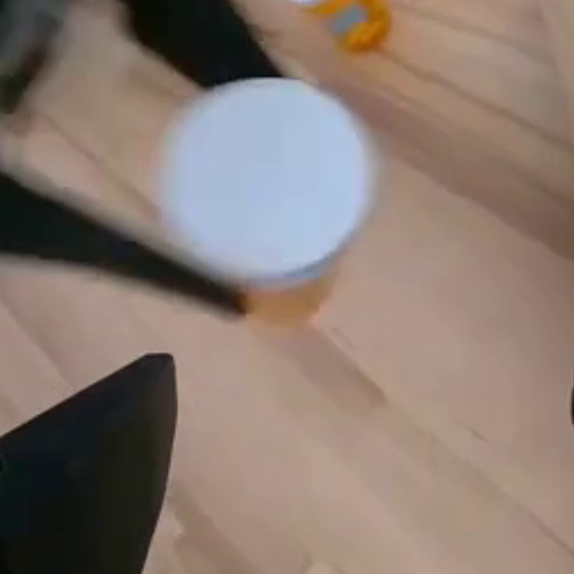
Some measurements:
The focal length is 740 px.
> How much is the width of the white cap seen at [265, 194]? Round it.
2 inches
> From where this photo was taken, how far away is the white cap seen at [265, 194]? Round it.
6 inches
